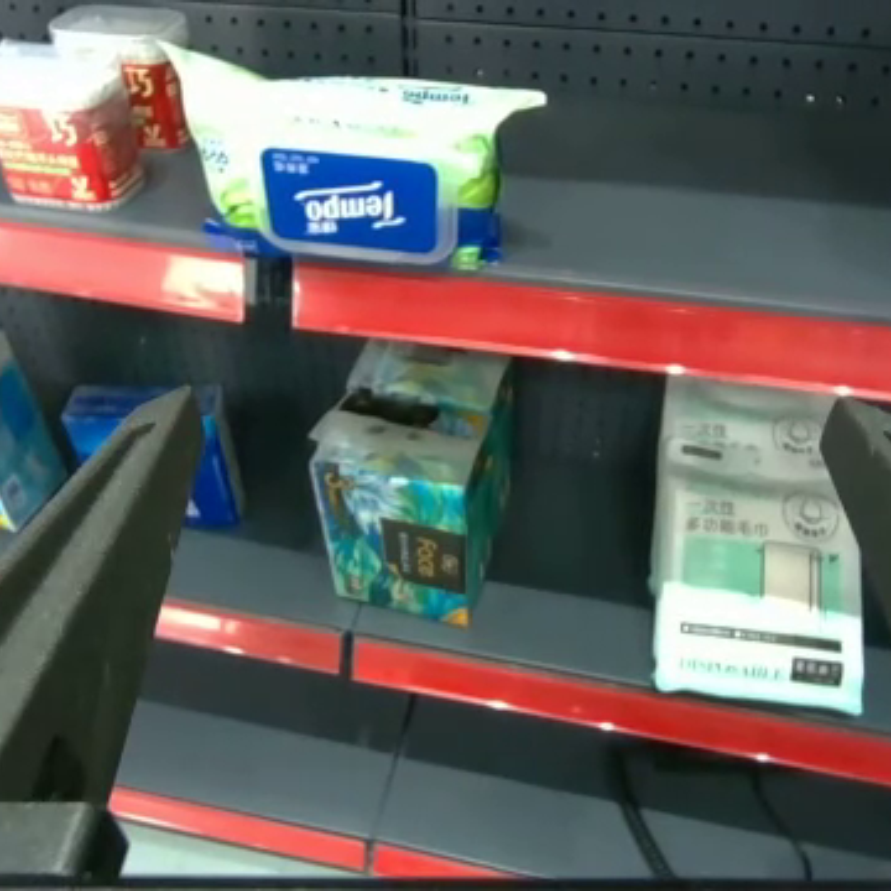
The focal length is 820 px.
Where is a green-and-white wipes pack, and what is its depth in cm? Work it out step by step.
Pixel: (350, 159)
Edges: (331, 255), (353, 78)
Apparent span = sqrt((353 - 331)^2 + (255 - 78)^2) = 178 px
Real span ≈ 9.2 cm
Depth = focal length * real span / apparent span = 820 * 9.2 / 178 = 42.4 cm
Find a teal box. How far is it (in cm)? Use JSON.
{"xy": [412, 466], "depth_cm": 63.9}
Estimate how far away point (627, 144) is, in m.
0.607
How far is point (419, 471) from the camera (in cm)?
63.8
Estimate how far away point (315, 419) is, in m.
0.937
